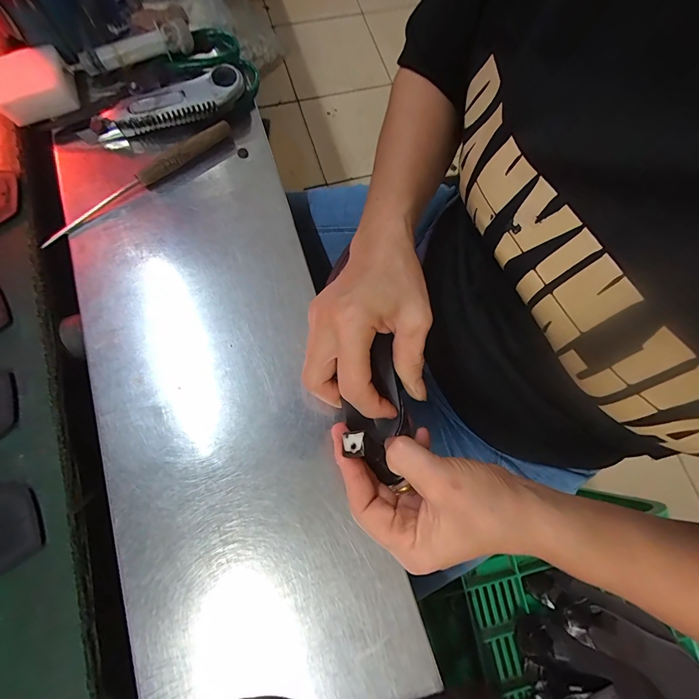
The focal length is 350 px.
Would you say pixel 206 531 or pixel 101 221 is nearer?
pixel 206 531

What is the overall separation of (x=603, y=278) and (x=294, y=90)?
167.2cm

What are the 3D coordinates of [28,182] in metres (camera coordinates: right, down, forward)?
(-0.321, -0.167, 0.352)

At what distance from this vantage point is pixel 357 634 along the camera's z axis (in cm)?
25.3

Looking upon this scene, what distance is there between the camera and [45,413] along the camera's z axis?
0.295 metres

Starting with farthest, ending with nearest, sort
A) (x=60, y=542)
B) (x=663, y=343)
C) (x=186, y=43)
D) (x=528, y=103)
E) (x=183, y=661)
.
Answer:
1. (x=186, y=43)
2. (x=60, y=542)
3. (x=183, y=661)
4. (x=528, y=103)
5. (x=663, y=343)

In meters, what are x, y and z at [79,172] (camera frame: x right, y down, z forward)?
(-0.254, -0.166, 0.331)

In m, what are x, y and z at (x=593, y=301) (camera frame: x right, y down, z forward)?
(0.125, -0.024, 0.180)

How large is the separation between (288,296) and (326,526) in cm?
19.2

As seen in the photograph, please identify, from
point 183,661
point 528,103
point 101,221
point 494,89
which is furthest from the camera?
point 101,221

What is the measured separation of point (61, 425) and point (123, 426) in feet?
0.208

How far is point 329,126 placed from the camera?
55.32 inches

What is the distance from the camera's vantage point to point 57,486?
0.280 meters

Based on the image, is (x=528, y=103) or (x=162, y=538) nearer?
(x=528, y=103)

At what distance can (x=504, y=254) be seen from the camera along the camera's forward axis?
8.64 inches

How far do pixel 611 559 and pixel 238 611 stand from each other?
0.805 feet

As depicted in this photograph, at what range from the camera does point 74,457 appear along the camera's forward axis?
288 millimetres

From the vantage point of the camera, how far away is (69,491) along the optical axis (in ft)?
0.918

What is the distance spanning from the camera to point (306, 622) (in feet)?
0.823

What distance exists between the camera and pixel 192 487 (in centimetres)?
26.9

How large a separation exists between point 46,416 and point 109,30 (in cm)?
39.9

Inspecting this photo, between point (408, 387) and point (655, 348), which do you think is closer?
point (655, 348)

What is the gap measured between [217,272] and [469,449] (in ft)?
1.004
